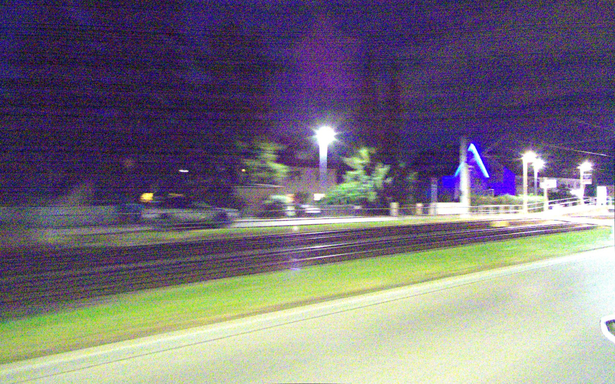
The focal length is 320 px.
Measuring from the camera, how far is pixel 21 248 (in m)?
10.1

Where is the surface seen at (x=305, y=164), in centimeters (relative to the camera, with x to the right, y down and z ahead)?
(-62, -367, 4106)

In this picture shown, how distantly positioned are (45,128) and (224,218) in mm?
11215

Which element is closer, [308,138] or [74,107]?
[74,107]

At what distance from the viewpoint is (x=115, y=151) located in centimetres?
1822

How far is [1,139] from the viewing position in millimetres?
14937

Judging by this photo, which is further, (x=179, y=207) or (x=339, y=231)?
(x=179, y=207)

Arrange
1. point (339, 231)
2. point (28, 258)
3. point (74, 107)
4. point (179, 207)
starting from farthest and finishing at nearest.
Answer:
point (74, 107)
point (179, 207)
point (339, 231)
point (28, 258)

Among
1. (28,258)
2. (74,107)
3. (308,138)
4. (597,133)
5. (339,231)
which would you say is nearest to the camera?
(28,258)

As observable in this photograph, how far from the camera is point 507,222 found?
17240mm

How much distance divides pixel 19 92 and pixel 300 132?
109ft

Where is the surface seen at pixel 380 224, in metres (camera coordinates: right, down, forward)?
(3.57, 1.45, 16.04)

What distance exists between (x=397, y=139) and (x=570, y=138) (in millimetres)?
12843

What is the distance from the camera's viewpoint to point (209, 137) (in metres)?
18.9

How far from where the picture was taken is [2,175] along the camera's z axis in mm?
15566

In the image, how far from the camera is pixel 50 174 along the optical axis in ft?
59.5

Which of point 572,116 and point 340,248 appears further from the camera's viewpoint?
point 572,116

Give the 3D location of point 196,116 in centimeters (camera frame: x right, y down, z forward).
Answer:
(-735, -485, 2052)

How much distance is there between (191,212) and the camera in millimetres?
14590

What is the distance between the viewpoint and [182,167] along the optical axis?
67.9 feet

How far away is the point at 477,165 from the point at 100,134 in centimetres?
6217

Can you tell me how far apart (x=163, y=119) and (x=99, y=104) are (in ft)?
12.5

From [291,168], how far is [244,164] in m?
16.4
